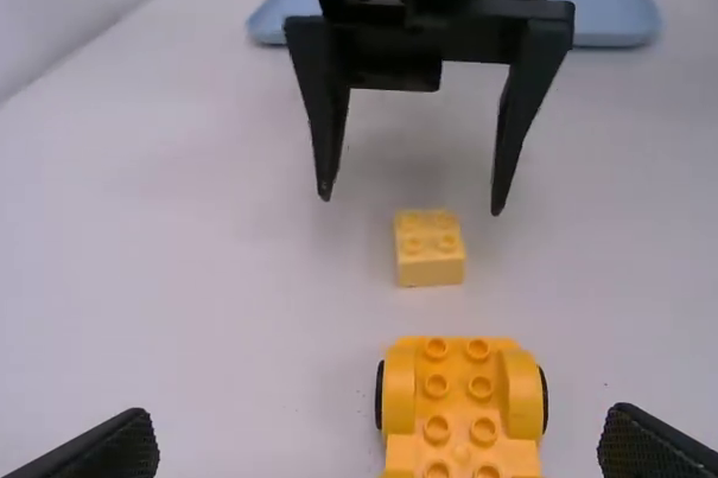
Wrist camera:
Left or right: where is the yellow block relative to the jaws?
1) left
2) right
2
How far ahead, along the approach direction, is the yellow block from the gripper fingers?
1) 0.26 m
2) 0.14 m
2
